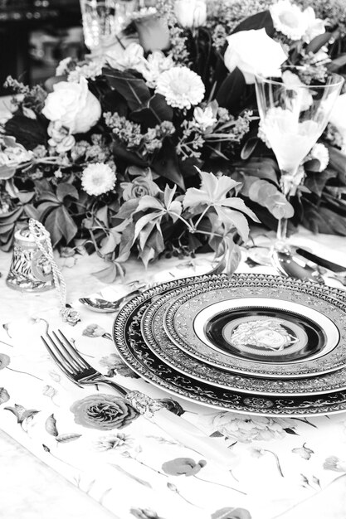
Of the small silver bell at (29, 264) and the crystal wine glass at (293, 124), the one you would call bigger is the crystal wine glass.
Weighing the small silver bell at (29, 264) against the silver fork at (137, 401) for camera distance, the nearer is the silver fork.
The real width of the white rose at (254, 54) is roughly 67 millimetres.
